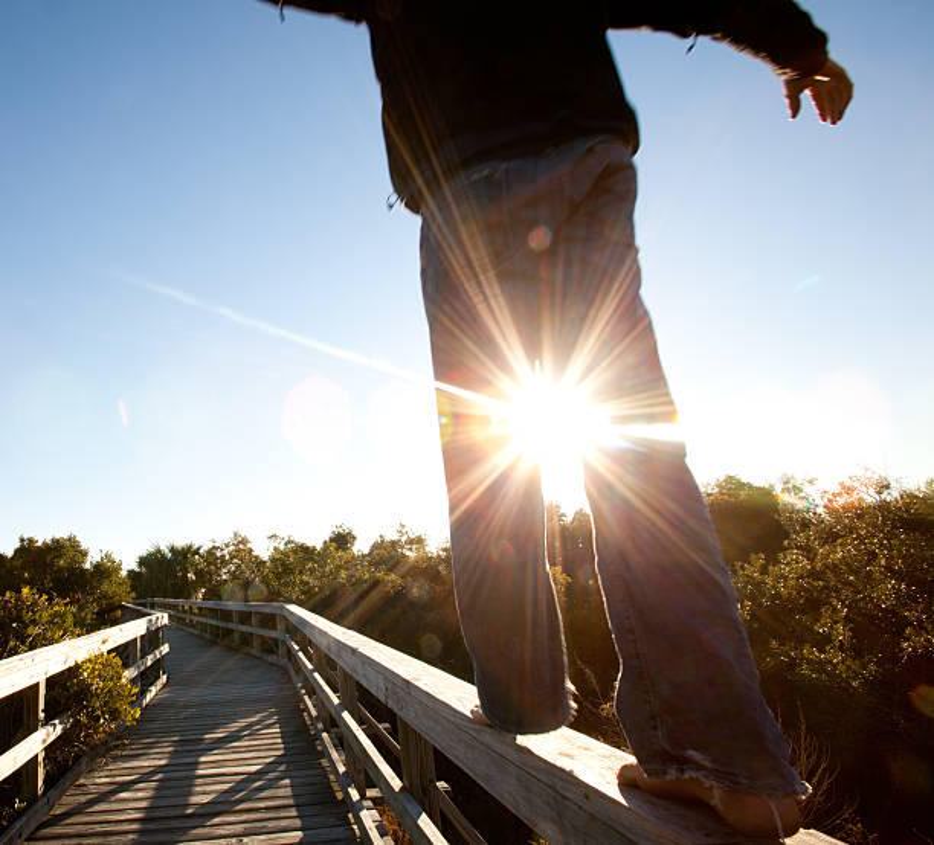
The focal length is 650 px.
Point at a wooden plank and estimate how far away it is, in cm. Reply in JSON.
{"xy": [193, 827], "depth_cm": 254.6}
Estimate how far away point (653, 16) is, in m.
1.10
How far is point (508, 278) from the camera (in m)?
1.06
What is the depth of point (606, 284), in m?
0.98
